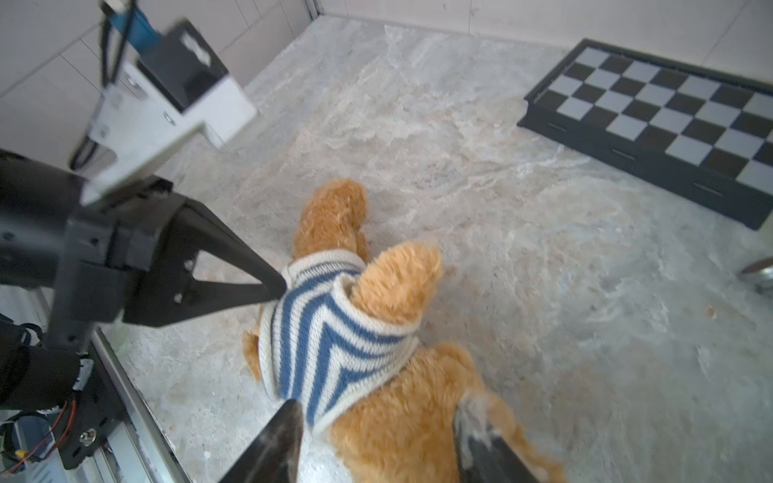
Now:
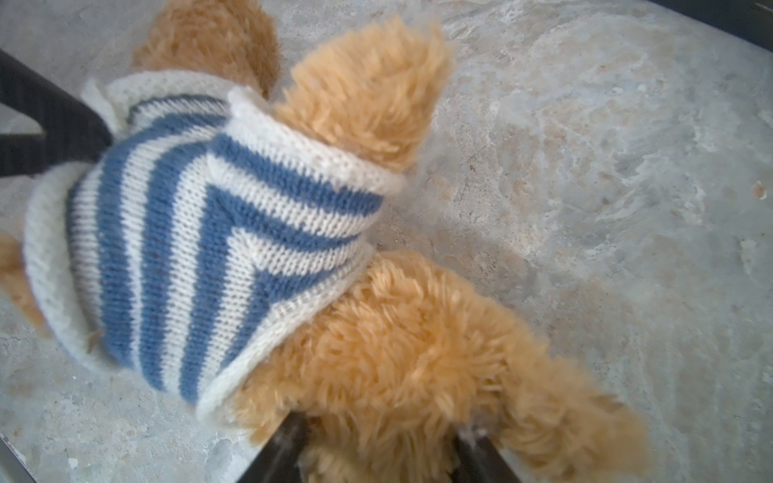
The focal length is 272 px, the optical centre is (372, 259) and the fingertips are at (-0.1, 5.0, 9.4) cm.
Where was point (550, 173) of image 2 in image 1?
[552, 284]
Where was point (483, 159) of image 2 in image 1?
[503, 270]
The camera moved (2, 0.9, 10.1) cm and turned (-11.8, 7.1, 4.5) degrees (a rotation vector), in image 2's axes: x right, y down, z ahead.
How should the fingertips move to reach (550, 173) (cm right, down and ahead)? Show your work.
Same point in image 1: (552, 284)
Lens distortion: small
With the camera's turn undone = (552, 284) rotated by (11.8, -7.1, -4.5) degrees = (507, 216)
Disparity in x = 507 - 550 = -43 px
Pixels from centre = 507 - 372 = 135 px
Depth = (focal length * move right - pixels from centre * move ahead) / disparity = (272 * 2 - 135 * 10.1) / (-43) = (544 - 1363.5) / (-43) = -819.5 / (-43) = 19.1 cm
Right of the camera ~ 12.6 cm
Down from the camera ~ -5.7 cm
From the fingertips = (right, down, depth) - fingertips = (12.6, -5.7, 19.1) - (-0.1, 5.0, 9.4) = (12.7, -10.7, 9.7) cm
Would closing now pinch that exact spot? no
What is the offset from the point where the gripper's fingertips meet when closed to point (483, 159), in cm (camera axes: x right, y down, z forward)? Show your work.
Same point in image 1: (503, 270)
Lens distortion: small, but non-square pixels can throw off triangulation
Depth ~ 20.1 cm
Right of the camera ~ 8.3 cm
Down from the camera ~ -6.9 cm
From the fingertips = (right, down, depth) - fingertips = (8.3, -6.9, 20.1) - (-0.1, 5.0, 9.4) = (8.4, -11.9, 10.7) cm
Would closing now pinch that exact spot? no
